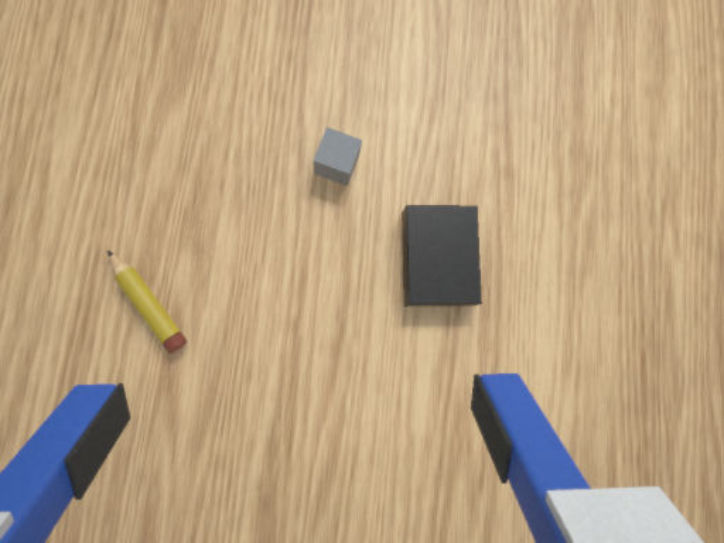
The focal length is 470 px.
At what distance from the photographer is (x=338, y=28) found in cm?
44.4

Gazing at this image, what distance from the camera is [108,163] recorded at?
410mm

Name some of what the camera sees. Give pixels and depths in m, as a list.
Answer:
- cube (337, 156): 0.393 m
- marker (147, 304): 0.379 m
- box (441, 256): 0.393 m

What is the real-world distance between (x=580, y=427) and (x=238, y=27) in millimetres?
474

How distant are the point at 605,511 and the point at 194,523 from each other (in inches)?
14.75

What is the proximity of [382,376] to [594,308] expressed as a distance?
0.661 ft

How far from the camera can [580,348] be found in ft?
1.371

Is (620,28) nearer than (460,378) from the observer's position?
No

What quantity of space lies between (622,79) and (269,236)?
373mm

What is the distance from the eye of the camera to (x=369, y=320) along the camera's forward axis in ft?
1.337

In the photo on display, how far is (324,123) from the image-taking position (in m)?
0.430

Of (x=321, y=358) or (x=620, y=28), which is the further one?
(x=620, y=28)

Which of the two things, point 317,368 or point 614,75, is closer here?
point 317,368

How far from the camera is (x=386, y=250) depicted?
417 millimetres

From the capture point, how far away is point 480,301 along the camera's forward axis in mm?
390

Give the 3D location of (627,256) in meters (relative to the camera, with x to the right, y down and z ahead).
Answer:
(0.244, -0.014, 0.433)

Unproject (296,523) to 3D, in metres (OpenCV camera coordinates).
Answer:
(-0.053, 0.204, 0.380)

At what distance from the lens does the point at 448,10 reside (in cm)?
45.6
